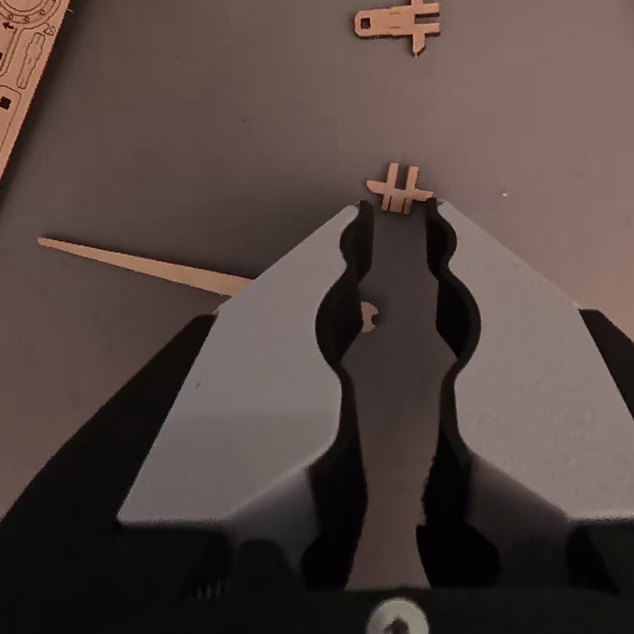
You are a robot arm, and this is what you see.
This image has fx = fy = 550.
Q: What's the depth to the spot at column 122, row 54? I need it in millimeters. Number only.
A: 170
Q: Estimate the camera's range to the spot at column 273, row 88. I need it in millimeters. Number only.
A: 159
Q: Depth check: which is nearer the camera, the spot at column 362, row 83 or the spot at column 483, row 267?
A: spot at column 483, row 267
